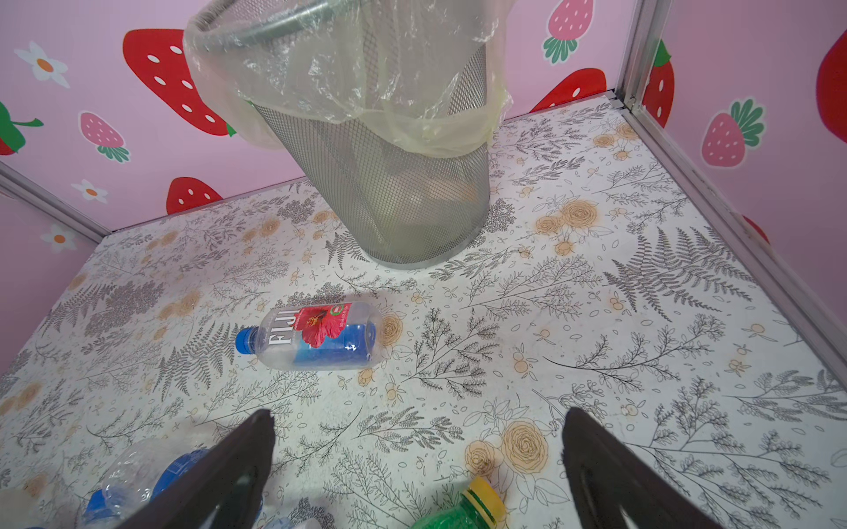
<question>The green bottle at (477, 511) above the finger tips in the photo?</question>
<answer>No.</answer>
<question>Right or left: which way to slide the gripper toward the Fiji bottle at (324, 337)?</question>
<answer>Left.</answer>
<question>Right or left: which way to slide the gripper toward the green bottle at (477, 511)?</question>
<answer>Right.</answer>
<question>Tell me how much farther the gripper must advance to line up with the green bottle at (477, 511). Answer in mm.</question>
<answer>61mm.</answer>
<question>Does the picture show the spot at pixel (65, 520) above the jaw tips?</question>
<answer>No.</answer>
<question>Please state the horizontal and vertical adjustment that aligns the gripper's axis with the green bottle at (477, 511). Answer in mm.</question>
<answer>45mm right / 175mm down.</answer>
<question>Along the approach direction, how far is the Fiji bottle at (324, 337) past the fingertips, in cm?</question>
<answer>17.9cm.</answer>
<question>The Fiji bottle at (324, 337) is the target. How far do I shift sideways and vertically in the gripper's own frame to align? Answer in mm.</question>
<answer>99mm left / 117mm down.</answer>
